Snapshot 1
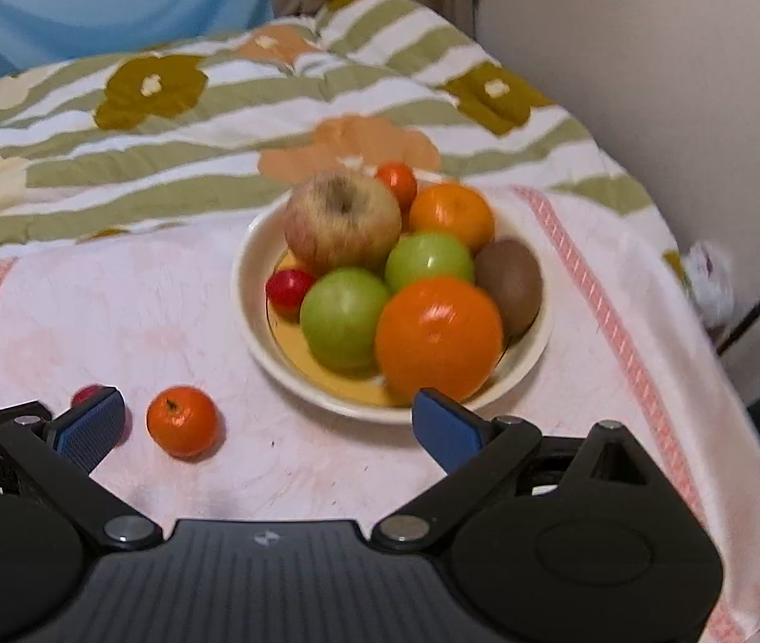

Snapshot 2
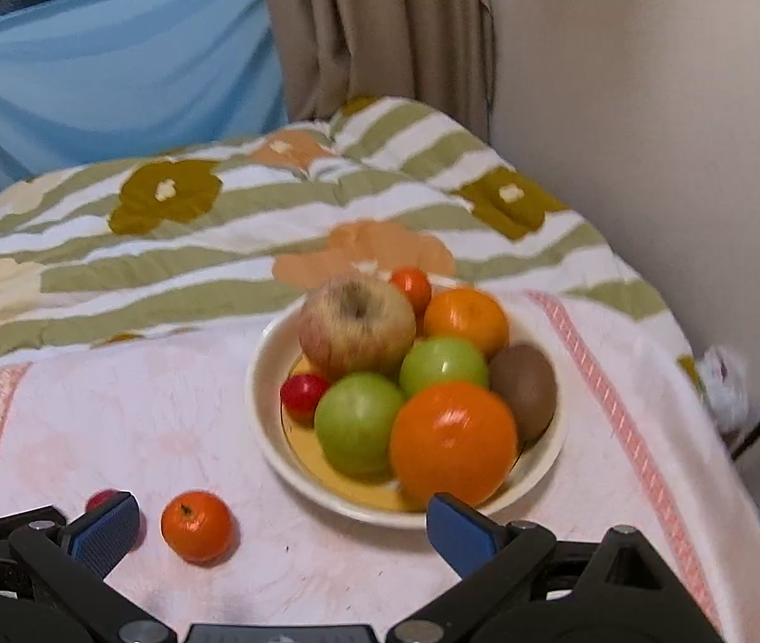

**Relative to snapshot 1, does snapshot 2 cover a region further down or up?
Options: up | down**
up

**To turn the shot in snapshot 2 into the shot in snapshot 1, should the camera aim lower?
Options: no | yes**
yes

